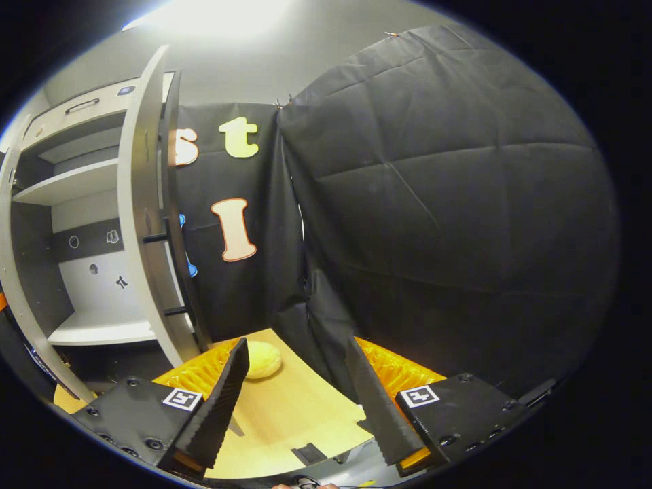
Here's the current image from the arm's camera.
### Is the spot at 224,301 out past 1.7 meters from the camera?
no

